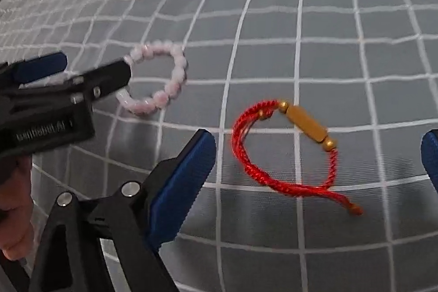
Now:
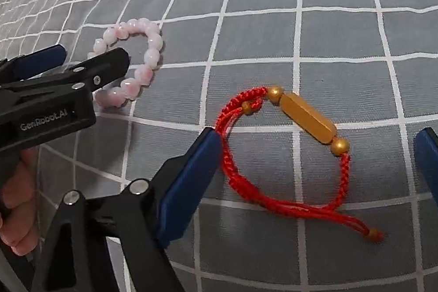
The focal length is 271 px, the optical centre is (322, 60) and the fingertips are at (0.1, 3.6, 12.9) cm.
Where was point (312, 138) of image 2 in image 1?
[309, 137]
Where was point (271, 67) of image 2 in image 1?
[277, 85]
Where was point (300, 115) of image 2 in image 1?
[301, 120]
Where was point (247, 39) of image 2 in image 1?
[258, 62]
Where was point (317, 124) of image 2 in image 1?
[313, 127]
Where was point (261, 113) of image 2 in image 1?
[271, 119]
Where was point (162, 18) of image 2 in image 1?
[184, 41]
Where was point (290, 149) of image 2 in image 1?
[292, 145]
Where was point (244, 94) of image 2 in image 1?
[258, 105]
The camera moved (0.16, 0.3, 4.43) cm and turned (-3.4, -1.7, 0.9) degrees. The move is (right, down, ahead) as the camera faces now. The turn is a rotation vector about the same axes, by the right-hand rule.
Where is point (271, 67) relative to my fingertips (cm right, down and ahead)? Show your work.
Same point in image 1: (277, 85)
Lens distortion: small
With the camera's turn undone = (277, 85) rotated by (3.4, 1.7, -0.9) degrees = (286, 69)
Shift in x = 286 - 271 = 15 px
Pixels from centre = 286 - 322 = -36 px
Depth = (focal length · move right - pixels from centre · move ahead) / shift = (271 · 0.16 - (-36) · 4.43) / 15 = (43.36 - (-159.48)) / 15 = 202.84 / 15 = 13.5 cm
Right of the camera = (x - centre x) · depth / focal length = (271 - 322) · 13.5 / 271 = -2.5 cm
Down from the camera = (y - centre y) · depth / focal length = (67 - 60) · 13.5 / 271 = 0.3 cm
Offset = (right, down, depth) - fingertips = (-2.5, 0.3, 13.5) - (0.1, 3.6, 12.9) = (-2.6, -3.3, 0.6) cm
Between the fingers? no
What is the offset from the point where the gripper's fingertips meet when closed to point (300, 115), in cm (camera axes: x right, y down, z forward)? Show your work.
Same point in image 1: (301, 120)
Lens distortion: too large to triangulate
Depth ≈ 11.7 cm
Right of the camera = (x - centre x) · depth / focal length = (300 - 322) · 11.7 / 271 = -0.9 cm
Down from the camera = (y - centre y) · depth / focal length = (115 - 60) · 11.7 / 271 = 2.4 cm
Offset = (right, down, depth) - fingertips = (-0.9, 2.4, 11.7) - (0.1, 3.6, 12.9) = (-1.0, -1.2, -1.2) cm
Between the fingers? maybe
